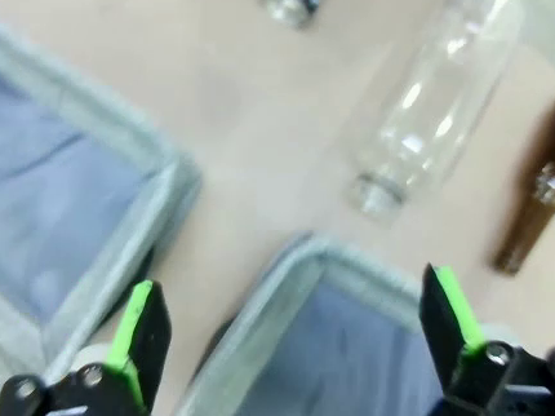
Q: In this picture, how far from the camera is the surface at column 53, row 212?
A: 13.3 inches
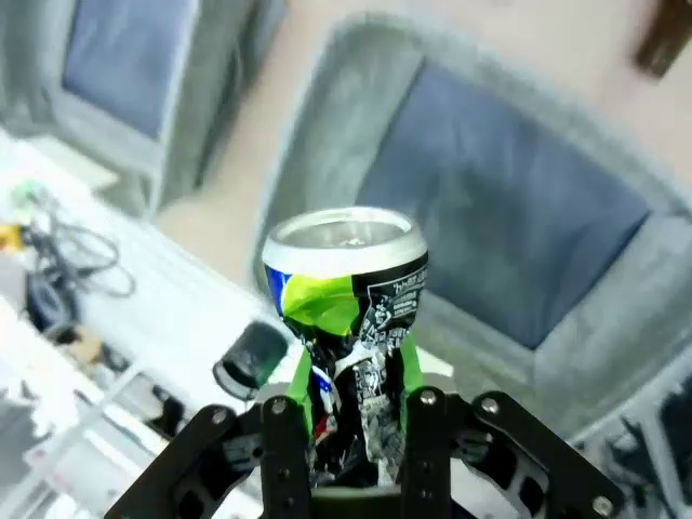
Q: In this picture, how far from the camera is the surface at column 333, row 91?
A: 8.5 inches
